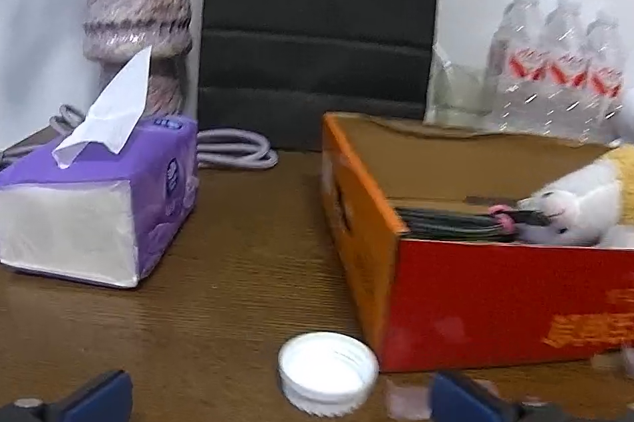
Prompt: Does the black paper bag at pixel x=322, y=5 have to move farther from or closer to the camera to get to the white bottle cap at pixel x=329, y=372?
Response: Closer.

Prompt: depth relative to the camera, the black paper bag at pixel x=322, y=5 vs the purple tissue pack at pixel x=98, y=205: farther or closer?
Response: Farther.

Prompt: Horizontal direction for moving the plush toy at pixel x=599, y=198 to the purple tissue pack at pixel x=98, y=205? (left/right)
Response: Left.

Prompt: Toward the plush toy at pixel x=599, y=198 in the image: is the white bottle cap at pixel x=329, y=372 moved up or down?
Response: Up.

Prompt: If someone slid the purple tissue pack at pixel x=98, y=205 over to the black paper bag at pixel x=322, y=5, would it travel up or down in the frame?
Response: Up.

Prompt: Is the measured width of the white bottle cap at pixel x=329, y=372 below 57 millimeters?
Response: Yes.

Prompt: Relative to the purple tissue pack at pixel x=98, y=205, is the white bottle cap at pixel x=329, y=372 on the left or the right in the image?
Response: Right.

